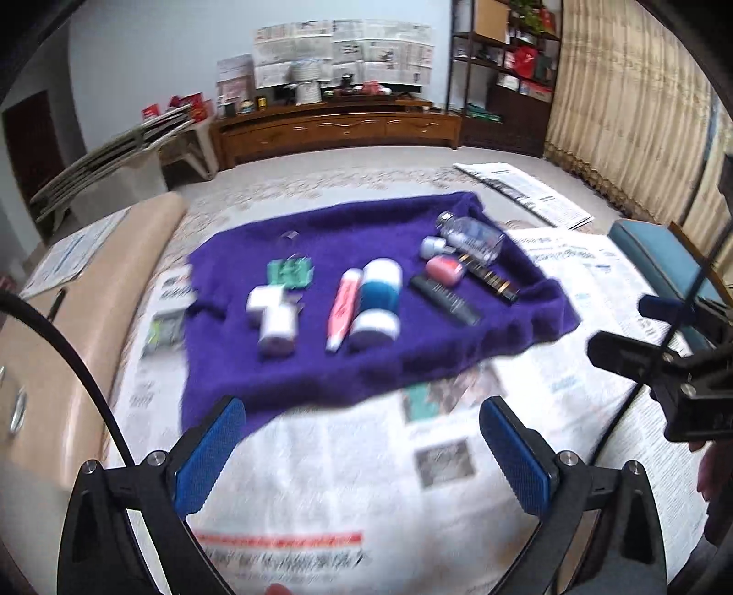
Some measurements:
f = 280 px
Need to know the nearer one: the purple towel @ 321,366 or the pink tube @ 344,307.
The purple towel
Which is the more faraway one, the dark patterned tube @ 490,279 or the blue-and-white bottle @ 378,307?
The dark patterned tube
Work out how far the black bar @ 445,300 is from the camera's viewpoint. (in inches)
10 inches
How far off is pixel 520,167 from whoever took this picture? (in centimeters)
177 centimeters
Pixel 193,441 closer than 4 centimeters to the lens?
No
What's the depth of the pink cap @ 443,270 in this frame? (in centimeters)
25 centimeters
